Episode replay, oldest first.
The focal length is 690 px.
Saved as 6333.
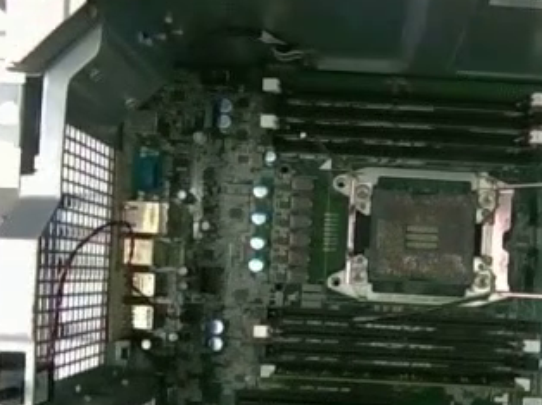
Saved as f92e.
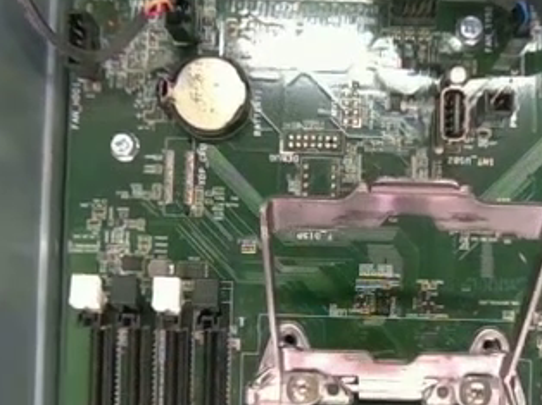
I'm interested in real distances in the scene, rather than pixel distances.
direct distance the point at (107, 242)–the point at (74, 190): 17mm.
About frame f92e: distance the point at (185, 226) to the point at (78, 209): 30mm.
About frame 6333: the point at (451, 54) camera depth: 354mm.
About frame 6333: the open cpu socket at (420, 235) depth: 380mm.
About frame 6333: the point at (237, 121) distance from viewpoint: 403mm.
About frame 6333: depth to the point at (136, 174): 395mm.
